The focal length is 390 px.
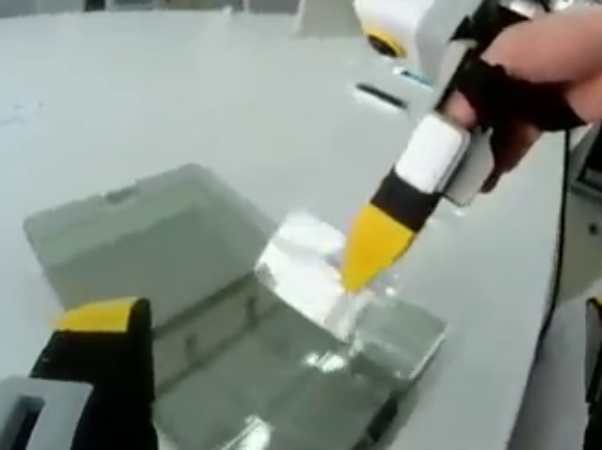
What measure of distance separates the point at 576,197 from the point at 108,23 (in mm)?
2994

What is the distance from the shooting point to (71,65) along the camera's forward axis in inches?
21.54

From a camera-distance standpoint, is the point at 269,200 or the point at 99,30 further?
the point at 99,30

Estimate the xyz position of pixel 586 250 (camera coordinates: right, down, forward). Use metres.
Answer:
(1.571, 0.235, 1.803)

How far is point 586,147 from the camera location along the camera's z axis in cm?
228.5

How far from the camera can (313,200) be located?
405mm

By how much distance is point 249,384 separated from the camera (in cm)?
22.9

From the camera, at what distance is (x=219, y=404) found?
213 mm

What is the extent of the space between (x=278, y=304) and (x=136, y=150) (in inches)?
9.55

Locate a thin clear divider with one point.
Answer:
(306,260)

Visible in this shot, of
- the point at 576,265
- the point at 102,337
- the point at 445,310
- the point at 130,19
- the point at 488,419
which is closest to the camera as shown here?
the point at 102,337

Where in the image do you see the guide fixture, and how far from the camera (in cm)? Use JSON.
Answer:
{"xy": [284, 399], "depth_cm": 22.6}

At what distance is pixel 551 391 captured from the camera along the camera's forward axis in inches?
9.69

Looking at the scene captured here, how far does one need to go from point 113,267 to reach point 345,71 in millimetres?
781

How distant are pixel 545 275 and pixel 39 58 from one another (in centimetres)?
82.3

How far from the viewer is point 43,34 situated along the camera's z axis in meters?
0.65

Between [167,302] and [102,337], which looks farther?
[167,302]

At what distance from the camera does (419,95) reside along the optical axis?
2.740ft

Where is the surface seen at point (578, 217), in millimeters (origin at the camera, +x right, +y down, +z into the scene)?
(1790, 43, 2121)
